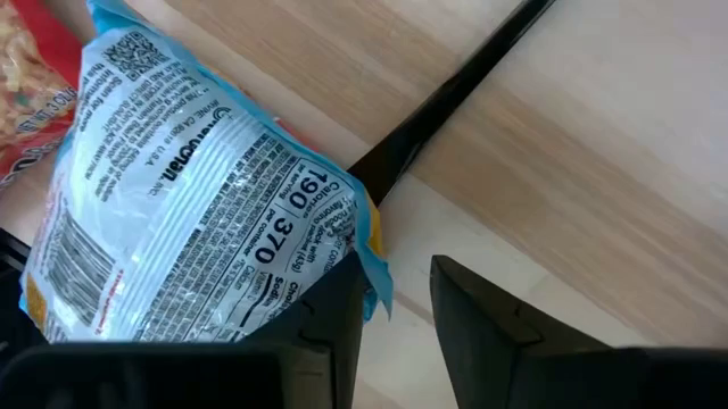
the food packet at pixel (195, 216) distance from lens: 3.4 in
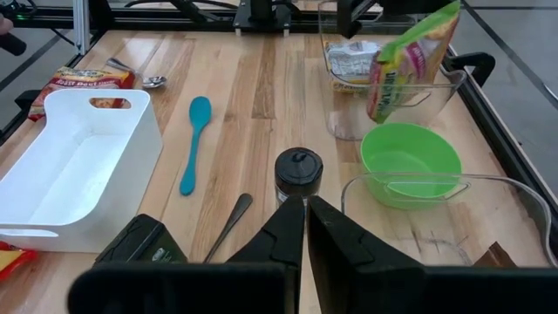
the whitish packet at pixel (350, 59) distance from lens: 19.8 in
